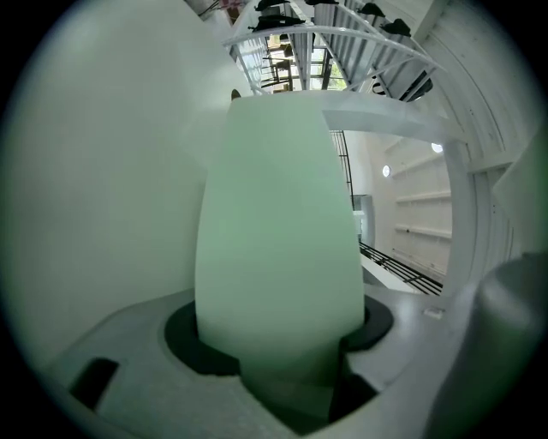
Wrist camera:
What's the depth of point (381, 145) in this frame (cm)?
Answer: 476
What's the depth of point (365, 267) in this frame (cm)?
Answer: 293
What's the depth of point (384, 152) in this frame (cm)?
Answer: 474
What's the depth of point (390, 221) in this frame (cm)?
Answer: 505
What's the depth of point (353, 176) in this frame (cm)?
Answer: 567
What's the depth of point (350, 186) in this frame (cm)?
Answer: 583
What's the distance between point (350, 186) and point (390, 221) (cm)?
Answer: 261
